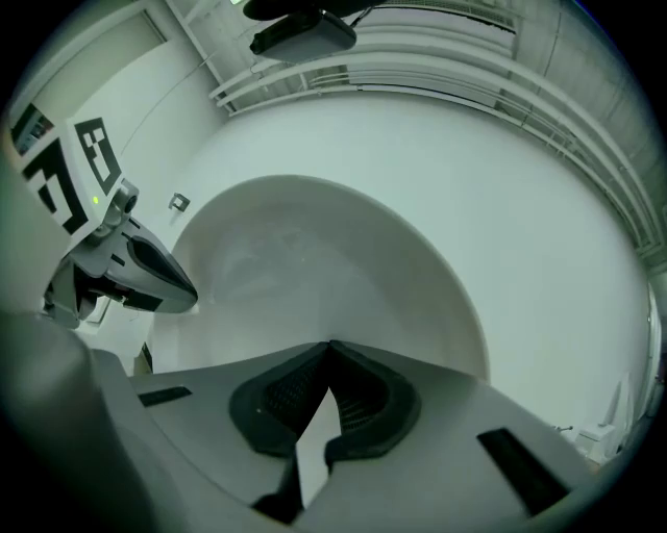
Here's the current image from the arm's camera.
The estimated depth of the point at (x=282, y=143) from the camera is 84.4cm.
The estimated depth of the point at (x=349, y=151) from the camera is 67.1cm.
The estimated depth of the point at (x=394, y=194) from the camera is 53.1cm.
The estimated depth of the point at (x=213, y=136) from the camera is 147.5cm.
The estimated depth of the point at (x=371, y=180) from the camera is 57.5cm.
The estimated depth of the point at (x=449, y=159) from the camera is 54.0cm.
